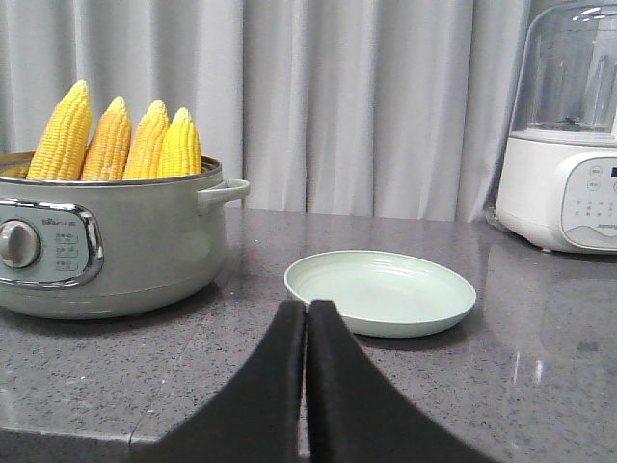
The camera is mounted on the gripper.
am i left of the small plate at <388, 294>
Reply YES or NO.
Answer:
YES
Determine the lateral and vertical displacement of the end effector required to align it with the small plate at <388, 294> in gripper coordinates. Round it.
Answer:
Go 4 inches to the right and 8 inches down.
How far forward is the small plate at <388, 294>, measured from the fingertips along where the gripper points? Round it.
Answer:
Close to 14 inches.
